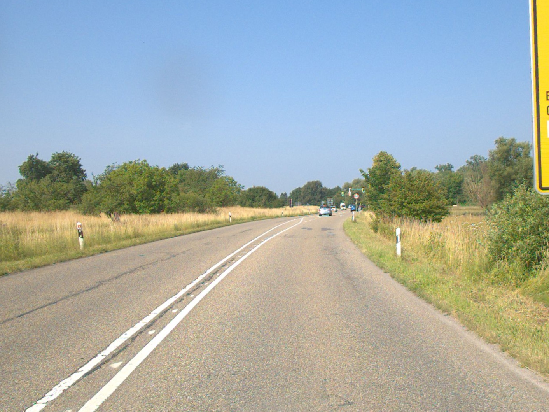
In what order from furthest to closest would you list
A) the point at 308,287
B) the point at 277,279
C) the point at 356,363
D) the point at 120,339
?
the point at 277,279 > the point at 308,287 > the point at 120,339 > the point at 356,363

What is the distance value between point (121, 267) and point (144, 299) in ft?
18.5

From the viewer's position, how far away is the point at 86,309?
9475mm

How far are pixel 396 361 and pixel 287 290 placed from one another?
579 centimetres

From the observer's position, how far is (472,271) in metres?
14.8

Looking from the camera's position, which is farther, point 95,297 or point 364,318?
point 95,297

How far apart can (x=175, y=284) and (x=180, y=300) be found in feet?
7.21

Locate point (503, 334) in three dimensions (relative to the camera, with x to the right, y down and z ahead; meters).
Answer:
(2.72, 1.46, 7.39)

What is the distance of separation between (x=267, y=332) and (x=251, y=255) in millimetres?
12603

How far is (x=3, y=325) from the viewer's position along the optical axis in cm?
828

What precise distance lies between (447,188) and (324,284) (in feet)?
88.3

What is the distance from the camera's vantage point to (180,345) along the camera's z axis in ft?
23.5

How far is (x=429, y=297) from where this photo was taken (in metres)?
10.8

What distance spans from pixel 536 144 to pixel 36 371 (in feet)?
25.9

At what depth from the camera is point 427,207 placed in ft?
116

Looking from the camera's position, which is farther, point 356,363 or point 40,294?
point 40,294

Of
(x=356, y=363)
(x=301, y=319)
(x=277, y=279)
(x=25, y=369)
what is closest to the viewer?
(x=25, y=369)

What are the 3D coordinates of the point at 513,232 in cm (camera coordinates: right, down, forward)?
(517, 55, 1346)

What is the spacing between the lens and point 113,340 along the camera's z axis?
7.38 m

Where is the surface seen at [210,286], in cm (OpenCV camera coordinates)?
(-128, 152, 1254)

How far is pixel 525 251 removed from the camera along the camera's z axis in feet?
42.2

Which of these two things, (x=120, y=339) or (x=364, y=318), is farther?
(x=364, y=318)

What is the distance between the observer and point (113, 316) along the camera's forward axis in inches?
356
